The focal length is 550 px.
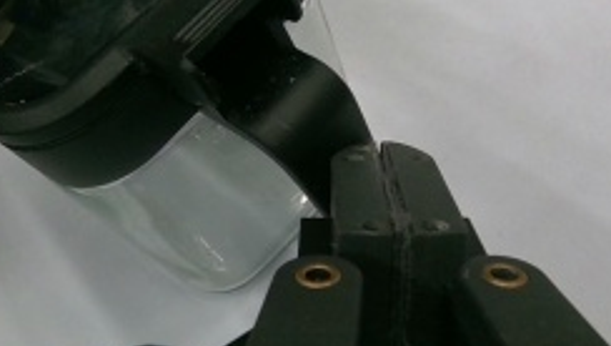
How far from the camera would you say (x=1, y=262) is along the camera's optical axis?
7.62 inches

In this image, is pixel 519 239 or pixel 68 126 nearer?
pixel 68 126

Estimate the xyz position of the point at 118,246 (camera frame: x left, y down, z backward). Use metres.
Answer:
(0.061, 0.024, -0.183)

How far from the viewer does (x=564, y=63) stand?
0.170 meters

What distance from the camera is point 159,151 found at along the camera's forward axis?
0.105 metres

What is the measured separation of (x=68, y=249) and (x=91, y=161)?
0.102 m

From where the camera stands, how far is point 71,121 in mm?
92

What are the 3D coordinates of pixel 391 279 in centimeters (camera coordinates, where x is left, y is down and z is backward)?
(-1.2, 1.5, -7.6)

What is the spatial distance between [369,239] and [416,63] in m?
0.126

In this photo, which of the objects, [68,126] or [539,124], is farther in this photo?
[539,124]

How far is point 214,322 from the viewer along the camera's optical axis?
0.158 m

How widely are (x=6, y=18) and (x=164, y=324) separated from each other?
94 millimetres

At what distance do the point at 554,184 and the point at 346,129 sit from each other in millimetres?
93

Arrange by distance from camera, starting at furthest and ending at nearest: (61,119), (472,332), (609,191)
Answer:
(609,191) > (61,119) > (472,332)

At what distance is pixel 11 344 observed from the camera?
0.174 metres

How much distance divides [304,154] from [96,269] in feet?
0.404

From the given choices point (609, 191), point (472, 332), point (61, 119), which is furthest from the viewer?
point (609, 191)

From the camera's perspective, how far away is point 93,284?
0.581 feet

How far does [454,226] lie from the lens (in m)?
0.075

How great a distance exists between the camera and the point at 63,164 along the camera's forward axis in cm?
9.8

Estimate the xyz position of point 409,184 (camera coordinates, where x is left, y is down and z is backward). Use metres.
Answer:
(-0.017, 0.002, -0.085)

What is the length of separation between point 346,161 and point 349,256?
0.057 ft

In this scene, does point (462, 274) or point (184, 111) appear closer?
point (462, 274)
